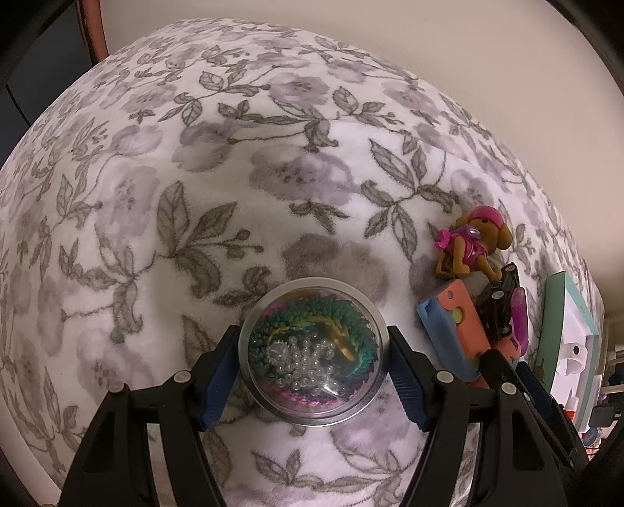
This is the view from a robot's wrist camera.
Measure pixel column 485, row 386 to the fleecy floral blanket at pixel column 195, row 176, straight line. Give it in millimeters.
About 253 mm

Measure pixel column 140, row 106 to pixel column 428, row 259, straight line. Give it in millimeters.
About 315 mm

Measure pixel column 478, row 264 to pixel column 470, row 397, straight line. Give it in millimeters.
About 108 mm

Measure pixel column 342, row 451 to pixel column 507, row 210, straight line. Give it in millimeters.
About 275 mm

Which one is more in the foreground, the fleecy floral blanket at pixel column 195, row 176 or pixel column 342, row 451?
Pixel column 342, row 451

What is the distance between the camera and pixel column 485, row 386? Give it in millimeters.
About 119 mm

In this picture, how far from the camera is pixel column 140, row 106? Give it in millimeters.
About 163 mm

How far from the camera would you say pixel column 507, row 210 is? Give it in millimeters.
About 192 mm

